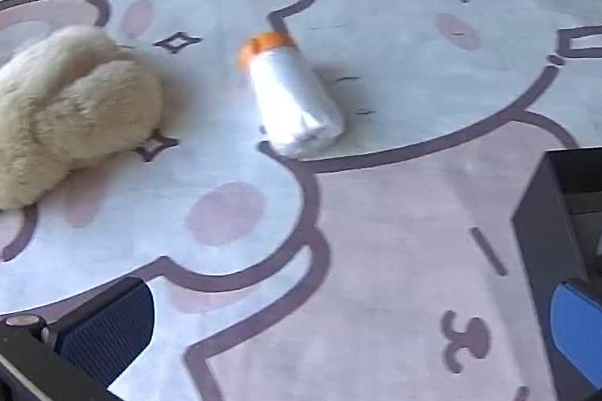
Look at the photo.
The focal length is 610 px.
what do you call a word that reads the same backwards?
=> a palindrome
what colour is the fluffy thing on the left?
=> beige
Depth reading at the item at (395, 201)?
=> Maybe 37 centimeters.
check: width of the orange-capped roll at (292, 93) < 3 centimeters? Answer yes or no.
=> No.
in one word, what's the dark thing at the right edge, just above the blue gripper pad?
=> box
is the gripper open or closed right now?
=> it's open
